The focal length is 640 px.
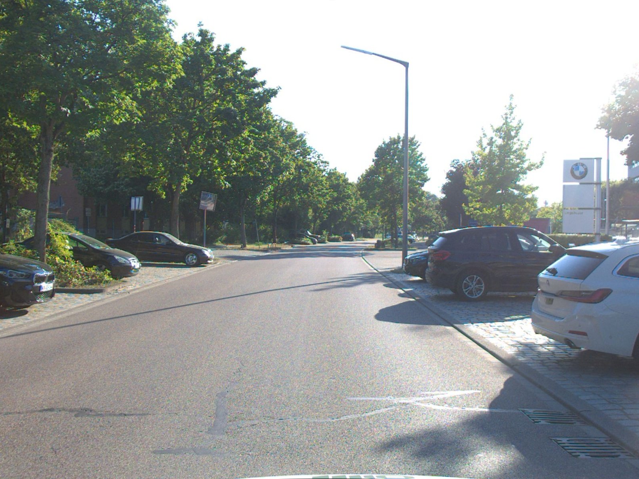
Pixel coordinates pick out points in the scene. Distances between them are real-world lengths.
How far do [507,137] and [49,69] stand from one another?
29.8m

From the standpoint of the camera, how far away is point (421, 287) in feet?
59.5

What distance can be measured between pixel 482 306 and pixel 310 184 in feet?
190

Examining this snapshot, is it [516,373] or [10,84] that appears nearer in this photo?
[516,373]

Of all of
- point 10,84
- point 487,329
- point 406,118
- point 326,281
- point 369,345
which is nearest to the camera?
point 369,345

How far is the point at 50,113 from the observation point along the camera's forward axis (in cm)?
2023

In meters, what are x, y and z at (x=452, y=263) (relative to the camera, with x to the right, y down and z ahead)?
(3.09, 0.54, 14.94)

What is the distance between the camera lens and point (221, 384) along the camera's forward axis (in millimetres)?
6755

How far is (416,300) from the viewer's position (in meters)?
14.9

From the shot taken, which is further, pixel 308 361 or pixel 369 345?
pixel 369 345

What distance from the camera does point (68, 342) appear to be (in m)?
9.71

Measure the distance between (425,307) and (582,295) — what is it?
6.31 meters

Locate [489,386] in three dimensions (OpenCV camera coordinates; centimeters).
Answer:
(176, 145, 665)

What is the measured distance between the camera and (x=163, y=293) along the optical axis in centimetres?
1713

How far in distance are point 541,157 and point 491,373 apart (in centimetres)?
3563

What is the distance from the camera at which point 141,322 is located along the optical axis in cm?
1146

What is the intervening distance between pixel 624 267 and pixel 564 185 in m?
34.2

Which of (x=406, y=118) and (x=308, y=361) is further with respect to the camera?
(x=406, y=118)

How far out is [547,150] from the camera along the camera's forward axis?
40.2 m

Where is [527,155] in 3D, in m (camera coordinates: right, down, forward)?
(13.36, -5.16, 41.20)

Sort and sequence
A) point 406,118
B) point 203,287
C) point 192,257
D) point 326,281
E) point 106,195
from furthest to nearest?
point 106,195, point 192,257, point 406,118, point 326,281, point 203,287

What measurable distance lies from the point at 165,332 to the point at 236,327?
3.66 feet

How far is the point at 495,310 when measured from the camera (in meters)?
12.7
